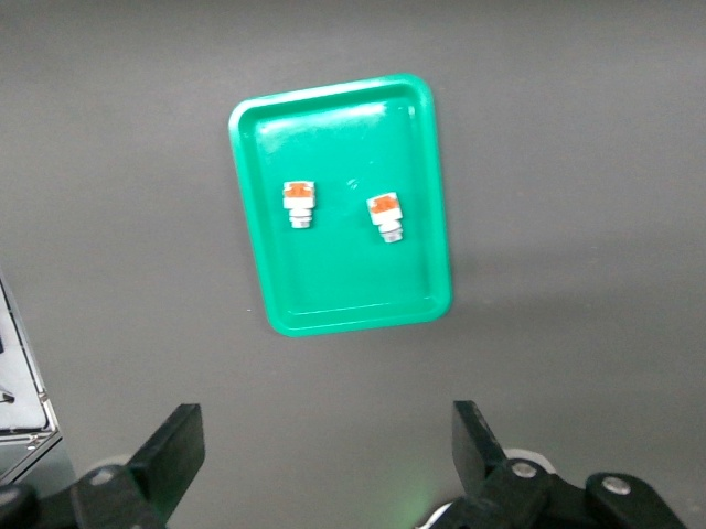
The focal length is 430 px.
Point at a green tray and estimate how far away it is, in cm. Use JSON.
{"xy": [359, 138], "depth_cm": 57.7}
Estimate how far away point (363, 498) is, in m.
0.73
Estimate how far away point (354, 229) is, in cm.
61.0
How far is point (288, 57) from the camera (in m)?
0.56
